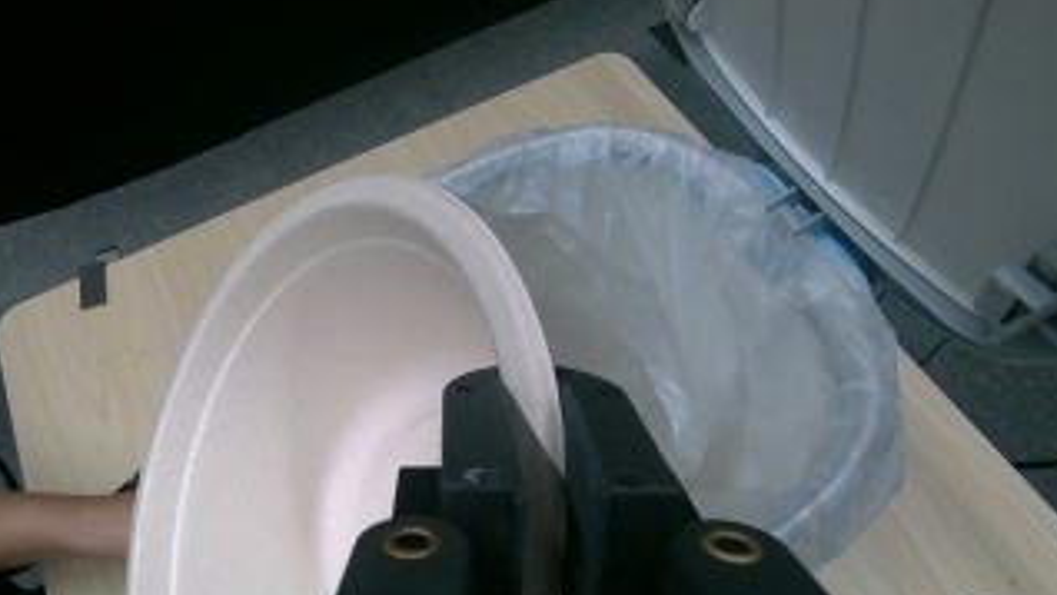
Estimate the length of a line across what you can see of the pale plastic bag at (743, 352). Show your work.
True size ~ 19.1 cm
Opposite edges: (533, 133), (887, 503)
Size in pixels = sqrt((887 - 533)**2 + (503 - 133)**2) = 512 px
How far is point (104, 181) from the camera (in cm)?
128.1
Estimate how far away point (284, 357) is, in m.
0.205
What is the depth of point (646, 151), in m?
0.296
